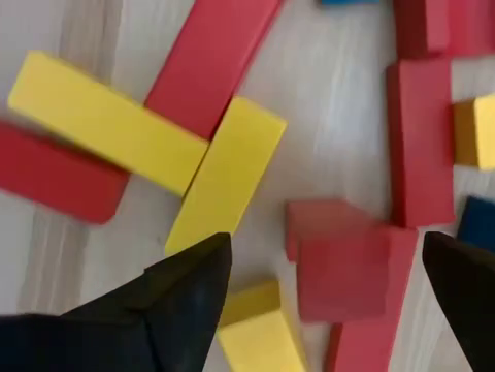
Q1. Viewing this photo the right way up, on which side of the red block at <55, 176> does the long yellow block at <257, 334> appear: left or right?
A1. right

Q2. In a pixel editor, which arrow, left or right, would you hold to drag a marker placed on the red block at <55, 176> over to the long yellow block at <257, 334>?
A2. right

